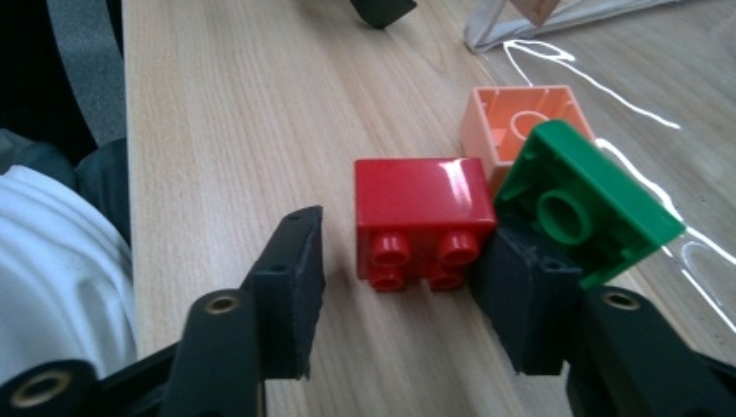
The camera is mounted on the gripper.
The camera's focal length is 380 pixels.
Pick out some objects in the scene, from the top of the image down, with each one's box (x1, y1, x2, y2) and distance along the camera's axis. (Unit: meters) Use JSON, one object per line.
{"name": "orange toy brick", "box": [460, 85, 594, 198], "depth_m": 0.124}
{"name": "green toy brick", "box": [495, 120, 684, 290], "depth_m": 0.080}
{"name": "red toy brick", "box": [354, 158, 496, 292], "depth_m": 0.089}

